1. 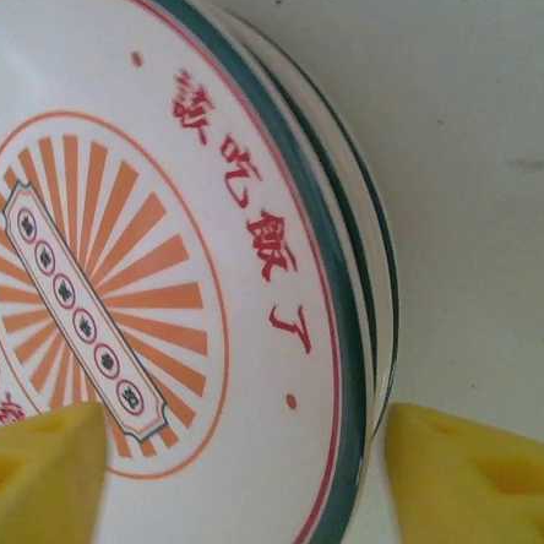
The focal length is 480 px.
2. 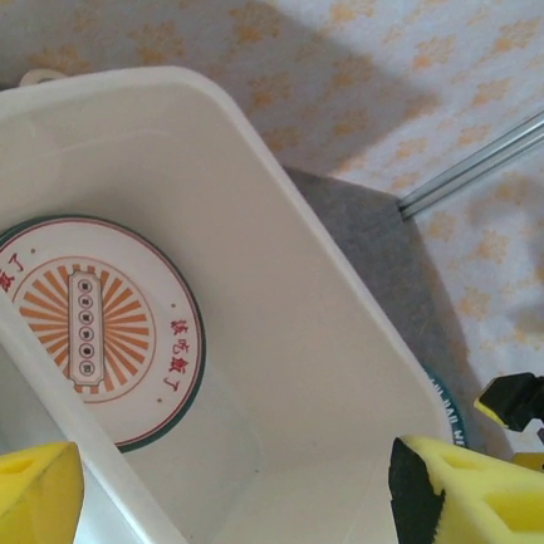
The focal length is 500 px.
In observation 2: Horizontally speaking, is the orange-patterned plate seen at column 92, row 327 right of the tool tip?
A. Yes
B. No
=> B
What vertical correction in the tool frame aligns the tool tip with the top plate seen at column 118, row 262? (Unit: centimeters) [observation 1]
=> Up by 1.1 centimetres
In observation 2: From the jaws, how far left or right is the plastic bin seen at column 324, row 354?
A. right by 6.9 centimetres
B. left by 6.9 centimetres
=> A
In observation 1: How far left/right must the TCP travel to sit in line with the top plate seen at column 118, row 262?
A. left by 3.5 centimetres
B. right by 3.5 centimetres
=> A
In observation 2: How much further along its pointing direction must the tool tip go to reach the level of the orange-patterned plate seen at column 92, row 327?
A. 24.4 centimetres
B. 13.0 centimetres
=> A
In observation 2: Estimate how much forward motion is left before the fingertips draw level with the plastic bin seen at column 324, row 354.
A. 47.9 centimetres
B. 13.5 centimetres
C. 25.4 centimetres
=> C
